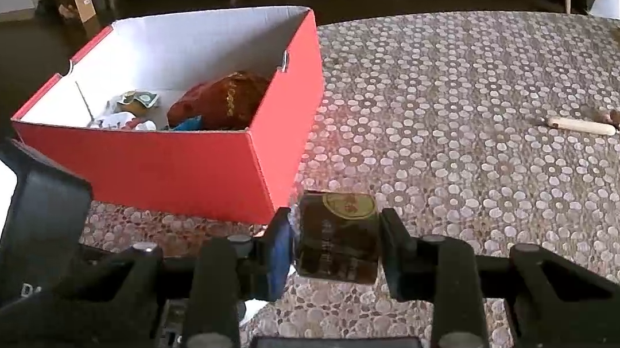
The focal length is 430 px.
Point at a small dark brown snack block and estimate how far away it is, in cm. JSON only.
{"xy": [338, 230], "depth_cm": 12.6}
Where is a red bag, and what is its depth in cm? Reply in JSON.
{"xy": [220, 101], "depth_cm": 43.0}
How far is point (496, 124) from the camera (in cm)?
44.0
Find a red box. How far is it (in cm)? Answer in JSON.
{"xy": [169, 161], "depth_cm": 32.6}
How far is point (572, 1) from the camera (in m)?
1.678
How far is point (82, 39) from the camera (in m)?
2.027
